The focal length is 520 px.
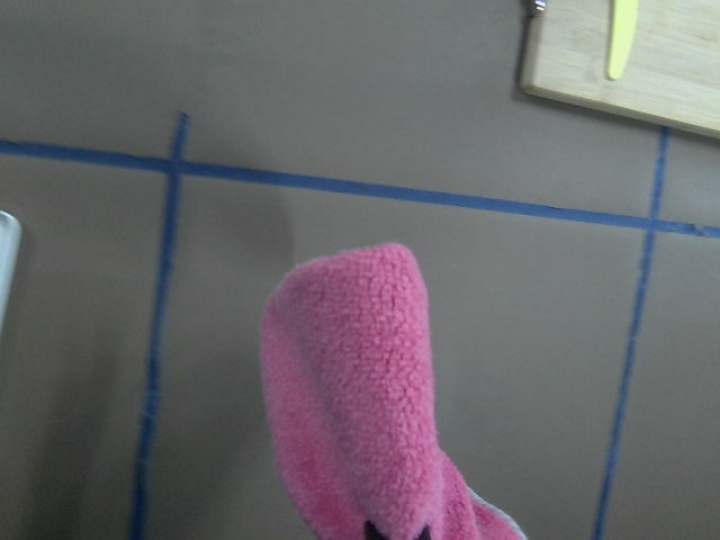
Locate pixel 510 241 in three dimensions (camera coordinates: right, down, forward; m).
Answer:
(0.123, -0.026, 0.431)

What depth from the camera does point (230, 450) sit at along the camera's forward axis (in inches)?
15.40

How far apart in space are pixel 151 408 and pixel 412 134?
0.915ft

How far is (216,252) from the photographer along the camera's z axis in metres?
0.37

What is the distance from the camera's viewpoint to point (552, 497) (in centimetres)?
46.9

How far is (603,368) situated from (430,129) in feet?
0.86

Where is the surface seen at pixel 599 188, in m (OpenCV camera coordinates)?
(0.204, -0.072, 0.447)

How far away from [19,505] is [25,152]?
0.789ft

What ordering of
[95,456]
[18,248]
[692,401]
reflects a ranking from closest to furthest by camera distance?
[18,248] < [95,456] < [692,401]

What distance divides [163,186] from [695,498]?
22.25 inches

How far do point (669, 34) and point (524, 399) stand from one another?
1.079 ft

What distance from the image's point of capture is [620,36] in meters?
0.42

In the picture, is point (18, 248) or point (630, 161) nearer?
point (18, 248)

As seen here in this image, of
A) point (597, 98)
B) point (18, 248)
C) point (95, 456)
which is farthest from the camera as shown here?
point (597, 98)

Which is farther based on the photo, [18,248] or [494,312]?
[494,312]

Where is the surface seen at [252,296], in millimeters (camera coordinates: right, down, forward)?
(-79, 17, 383)

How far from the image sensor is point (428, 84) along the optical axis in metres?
0.40

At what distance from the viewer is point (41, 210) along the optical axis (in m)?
0.34

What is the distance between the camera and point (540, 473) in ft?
1.52

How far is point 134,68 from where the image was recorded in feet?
1.14

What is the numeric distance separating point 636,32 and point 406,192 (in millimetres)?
232

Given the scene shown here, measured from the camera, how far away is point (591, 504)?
0.48 metres
